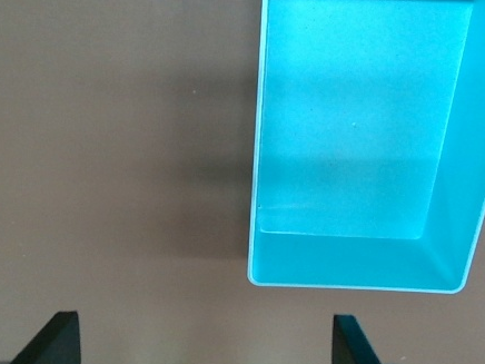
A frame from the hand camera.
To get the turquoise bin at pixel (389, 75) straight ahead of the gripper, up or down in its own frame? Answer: Shift up.
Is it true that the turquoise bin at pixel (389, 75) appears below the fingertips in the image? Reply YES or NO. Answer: NO.
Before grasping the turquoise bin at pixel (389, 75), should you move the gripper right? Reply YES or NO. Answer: YES
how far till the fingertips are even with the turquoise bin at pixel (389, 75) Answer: Roughly 34 cm ahead of the tips.
